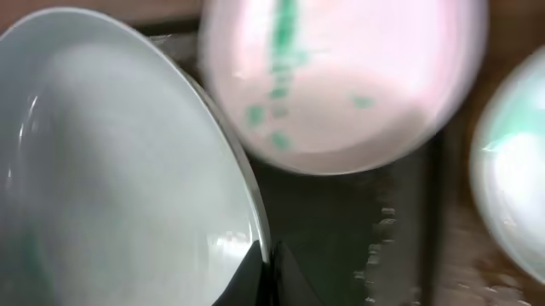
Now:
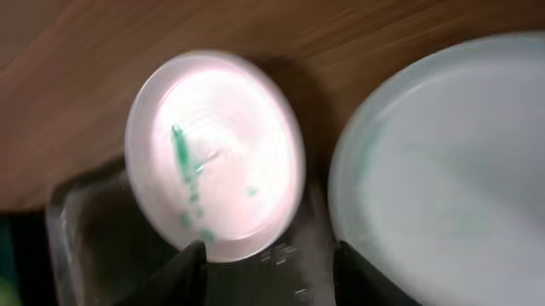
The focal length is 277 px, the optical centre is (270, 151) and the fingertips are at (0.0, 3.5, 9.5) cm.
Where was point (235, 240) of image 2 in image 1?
[317, 153]
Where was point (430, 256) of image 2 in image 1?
out of view
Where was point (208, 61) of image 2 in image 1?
out of view
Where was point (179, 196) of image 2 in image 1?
[255, 87]
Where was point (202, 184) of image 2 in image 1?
[297, 78]
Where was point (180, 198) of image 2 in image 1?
[256, 89]
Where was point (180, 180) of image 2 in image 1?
[266, 67]
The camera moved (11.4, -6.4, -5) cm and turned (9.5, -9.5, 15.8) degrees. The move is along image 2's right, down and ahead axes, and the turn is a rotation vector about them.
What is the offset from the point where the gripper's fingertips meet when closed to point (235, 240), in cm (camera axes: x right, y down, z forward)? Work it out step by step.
Match in image 1: (317, 153)
Lens distortion: small
Without the rotation = (317, 153) rotated by (-9.5, 9.5, -15.8) degrees = (372, 180)
Disparity in x = 372 − 235 = 137 px
Pixels from centre = 372 − 270 = 102 px
Depth = (focal length × move right − pixels from centre × move ahead) ÷ disparity = (277 × 11.4 − 102 × (-5)) ÷ 137 = (3157.8 − (-510)) ÷ 137 = 3667.8 ÷ 137 = 26.8 cm
Right of the camera = (x − centre x) × depth ÷ focal length = (235 − 270) × 26.8 ÷ 277 = -3.4 cm
Down from the camera = (y − centre y) × depth ÷ focal length = (240 − 151) × 26.8 ÷ 277 = 8.6 cm
From the fingertips = (right, down, depth) − fingertips = (-3.4, 8.6, 26.8) − (0.0, 3.5, 9.5) = (-3.4, 5.1, 17.3) cm
Between the fingers? no
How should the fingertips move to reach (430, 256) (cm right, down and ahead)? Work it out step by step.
Match in image 1: out of view, so can't triangulate
Depth by eye ≈ 19.5 cm
Right of the camera = (x − centre x) × depth ÷ focal length = (430 − 270) × 19.5 ÷ 277 = 11.3 cm
Down from the camera = (y − centre y) × depth ÷ focal length = (256 − 151) × 19.5 ÷ 277 = 7.4 cm
From the fingertips = (right, down, depth) − fingertips = (11.3, 7.4, 19.5) − (0.0, 3.5, 9.5) = (11.3, 3.9, 10.0) cm
Between the fingers? no
